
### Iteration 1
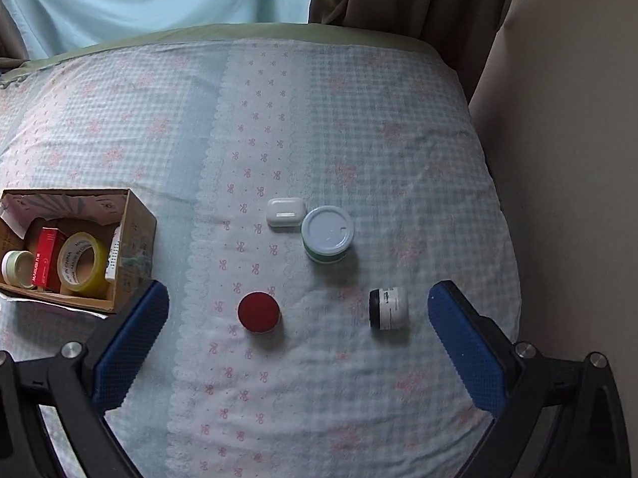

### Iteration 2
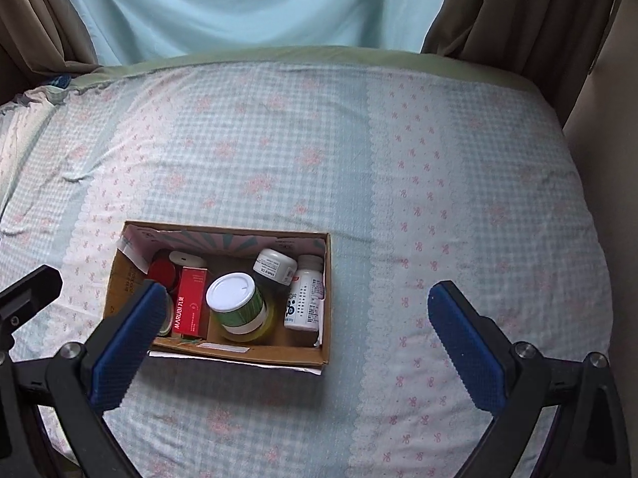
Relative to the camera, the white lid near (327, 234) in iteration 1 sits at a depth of 39.5 centimetres.
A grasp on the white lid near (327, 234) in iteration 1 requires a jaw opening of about 6.8 centimetres.
